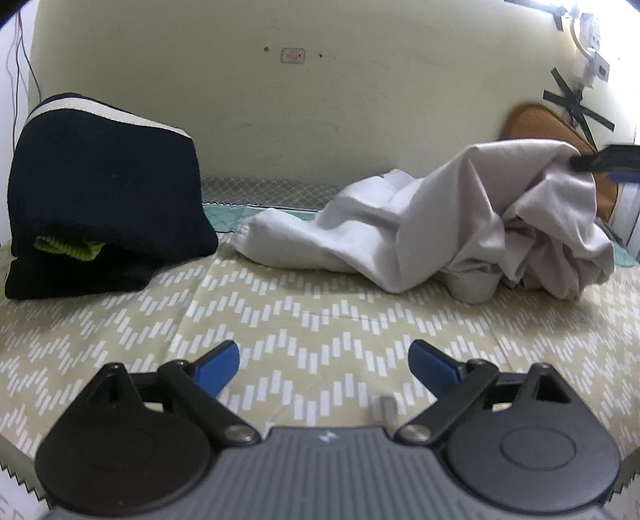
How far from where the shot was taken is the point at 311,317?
179 millimetres

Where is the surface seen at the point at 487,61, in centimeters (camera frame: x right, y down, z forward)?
(24.0, -31.6, 31.2)

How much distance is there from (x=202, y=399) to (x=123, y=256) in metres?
0.16

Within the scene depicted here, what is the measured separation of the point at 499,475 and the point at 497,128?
1.572 ft

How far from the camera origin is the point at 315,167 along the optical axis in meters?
0.40

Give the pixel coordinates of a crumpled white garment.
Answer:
(440,232)

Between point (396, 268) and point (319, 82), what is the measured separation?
0.928ft

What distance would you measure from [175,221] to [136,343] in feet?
0.35

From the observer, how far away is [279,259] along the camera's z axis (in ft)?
0.73

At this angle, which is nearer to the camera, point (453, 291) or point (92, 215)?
point (92, 215)

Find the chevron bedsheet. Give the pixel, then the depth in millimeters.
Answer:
(320, 320), 178 millimeters

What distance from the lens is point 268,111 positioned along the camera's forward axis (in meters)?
0.35

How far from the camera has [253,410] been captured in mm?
121

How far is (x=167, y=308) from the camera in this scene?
0.17 metres

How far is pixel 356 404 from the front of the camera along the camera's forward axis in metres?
0.13

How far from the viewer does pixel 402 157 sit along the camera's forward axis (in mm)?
394

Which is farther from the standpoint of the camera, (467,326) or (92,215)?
(467,326)

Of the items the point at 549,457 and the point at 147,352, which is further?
the point at 147,352

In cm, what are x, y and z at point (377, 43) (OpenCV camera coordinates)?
(6.7, -30.9, 30.8)
